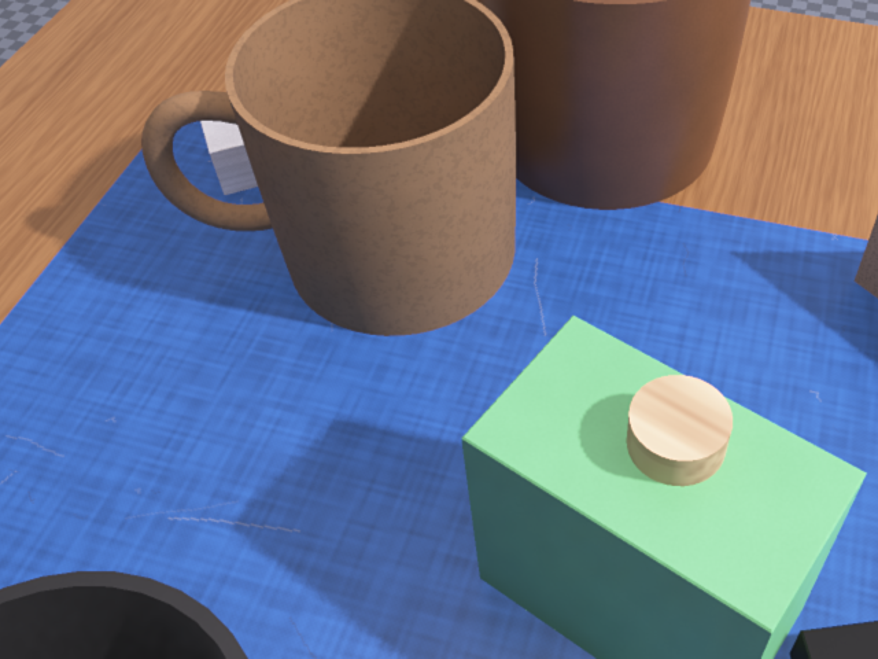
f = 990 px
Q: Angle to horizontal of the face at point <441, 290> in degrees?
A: 88
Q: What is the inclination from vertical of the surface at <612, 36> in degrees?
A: 0
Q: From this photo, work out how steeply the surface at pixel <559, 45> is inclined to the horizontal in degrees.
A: 89
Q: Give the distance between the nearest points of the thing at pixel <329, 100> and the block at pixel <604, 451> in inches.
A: 2.8
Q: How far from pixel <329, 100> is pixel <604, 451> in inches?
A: 8.0
